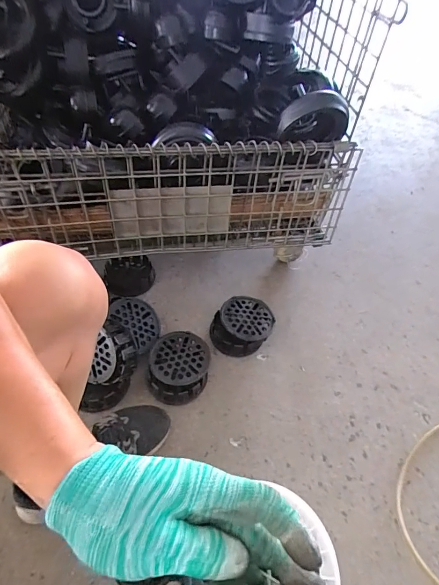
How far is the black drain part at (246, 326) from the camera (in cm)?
90.4
